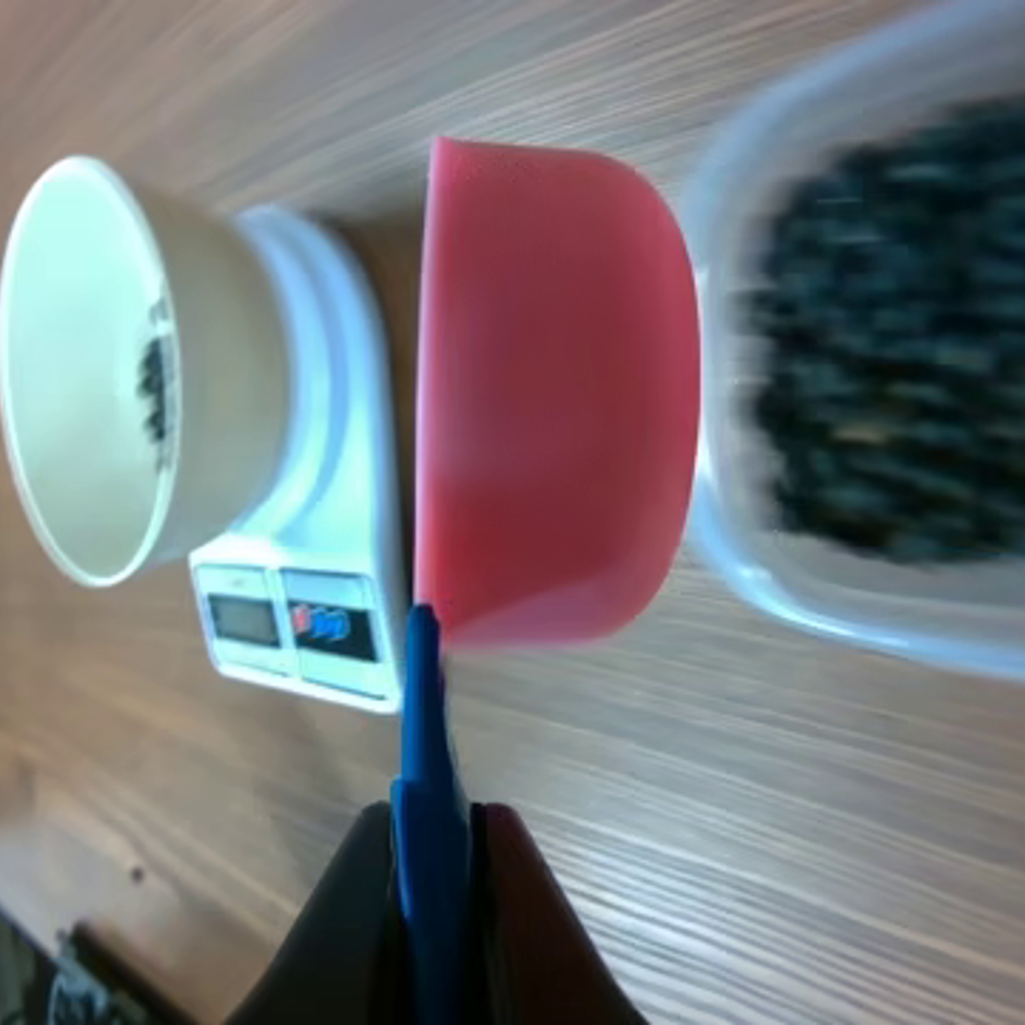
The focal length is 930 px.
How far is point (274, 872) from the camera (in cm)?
50.8
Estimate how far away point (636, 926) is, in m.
0.327
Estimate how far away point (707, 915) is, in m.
0.304
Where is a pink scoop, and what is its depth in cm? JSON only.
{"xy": [556, 414], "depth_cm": 11.4}
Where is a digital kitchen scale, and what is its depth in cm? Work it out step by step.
Position in the image: (297, 573)
Endpoints: (290, 691), (319, 227)
Apparent size = √((319 - 290)² + (691 - 227)²) = 465 px
Physical size ≈ 21.1 cm
Depth = focal length · physical size / apparent size = 930 · 21.1 / 465 = 42.2 cm
